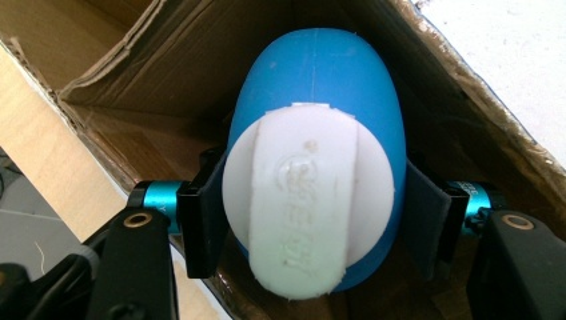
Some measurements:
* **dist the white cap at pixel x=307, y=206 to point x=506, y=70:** 9.6 inches
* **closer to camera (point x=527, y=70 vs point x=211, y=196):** point x=211, y=196
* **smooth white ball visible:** no
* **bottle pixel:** x=314, y=86
